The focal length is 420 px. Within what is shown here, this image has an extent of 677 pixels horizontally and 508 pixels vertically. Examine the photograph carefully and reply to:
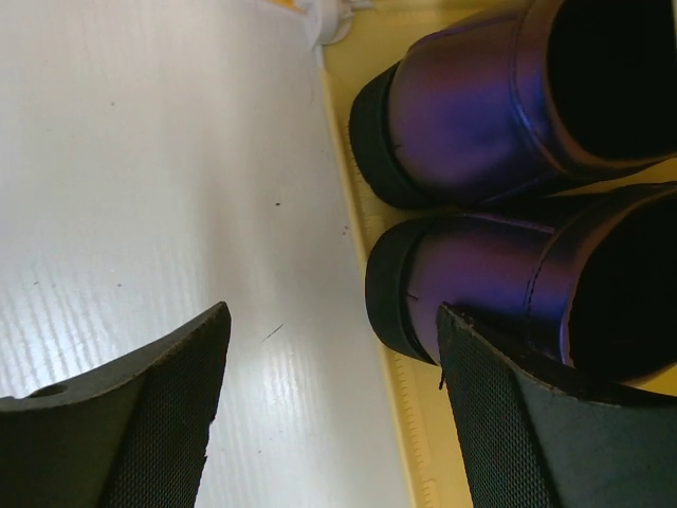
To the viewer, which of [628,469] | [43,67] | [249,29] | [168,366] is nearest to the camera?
[628,469]

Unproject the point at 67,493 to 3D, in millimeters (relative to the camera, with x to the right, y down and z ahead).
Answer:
(-41, 37, 63)

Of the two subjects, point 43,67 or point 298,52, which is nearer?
point 43,67

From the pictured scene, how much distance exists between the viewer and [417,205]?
0.661 ft

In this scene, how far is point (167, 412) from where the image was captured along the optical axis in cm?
9.4

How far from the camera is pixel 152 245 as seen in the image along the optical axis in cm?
18.5

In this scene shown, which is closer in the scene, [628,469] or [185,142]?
[628,469]

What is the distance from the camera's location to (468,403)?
11.3 centimetres

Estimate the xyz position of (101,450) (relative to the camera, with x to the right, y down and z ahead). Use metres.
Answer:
(-0.039, 0.032, 0.067)

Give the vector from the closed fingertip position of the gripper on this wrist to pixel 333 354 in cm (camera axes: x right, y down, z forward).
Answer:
(0.0, 3.0, 6.4)

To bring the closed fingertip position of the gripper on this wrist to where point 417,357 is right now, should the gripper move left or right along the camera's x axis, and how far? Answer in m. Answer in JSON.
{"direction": "right", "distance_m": 0.038}

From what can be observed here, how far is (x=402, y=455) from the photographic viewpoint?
0.226m

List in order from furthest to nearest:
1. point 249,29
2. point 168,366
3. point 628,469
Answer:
point 249,29
point 168,366
point 628,469

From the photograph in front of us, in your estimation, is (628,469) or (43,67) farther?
(43,67)

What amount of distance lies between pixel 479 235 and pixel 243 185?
0.359 ft

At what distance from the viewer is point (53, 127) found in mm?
172

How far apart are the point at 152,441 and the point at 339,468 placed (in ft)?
0.506

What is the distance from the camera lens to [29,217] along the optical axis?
0.170 meters

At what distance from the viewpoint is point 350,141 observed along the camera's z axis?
8.17 inches

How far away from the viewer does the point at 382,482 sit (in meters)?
0.224

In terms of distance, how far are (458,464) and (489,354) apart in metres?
0.172

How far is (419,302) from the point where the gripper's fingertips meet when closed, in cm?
4.2

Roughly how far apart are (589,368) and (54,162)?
0.218m

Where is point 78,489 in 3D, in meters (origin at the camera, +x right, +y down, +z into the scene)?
(-0.041, 0.037, 0.065)

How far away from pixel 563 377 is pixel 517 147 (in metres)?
0.077

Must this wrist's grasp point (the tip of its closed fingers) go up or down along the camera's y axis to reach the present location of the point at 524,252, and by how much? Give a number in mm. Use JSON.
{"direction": "up", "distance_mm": 22}

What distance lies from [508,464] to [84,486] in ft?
0.262
